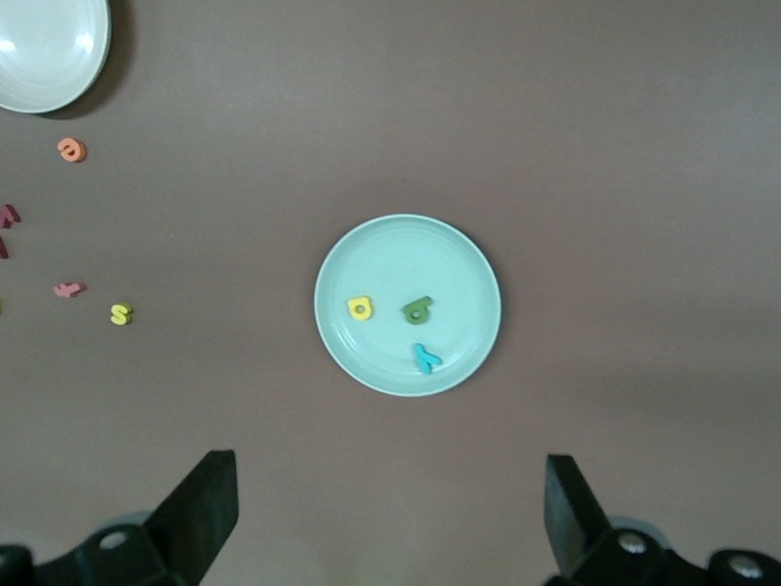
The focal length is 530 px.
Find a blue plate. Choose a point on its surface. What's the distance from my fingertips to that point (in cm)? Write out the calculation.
Where the fingertips would meet: at (395, 465), depth ≈ 16.4 cm
Blue plate: at (410, 346), depth ≈ 58.4 cm
Ahead = object depth - fingertip depth = 58.4 - 16.4 = 42.0 cm
Right of the fingertips ≈ -1.2 cm
Down from the fingertips ≈ 2.0 cm
Straight-line distance = sqrt(ahead^2 + right^2 + down^2) = sqrt(42.0^2 + (-1.2)^2 + 2.0^2) = 42.1 cm
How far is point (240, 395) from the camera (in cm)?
62.8
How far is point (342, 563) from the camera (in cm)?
65.7
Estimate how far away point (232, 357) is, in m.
0.620
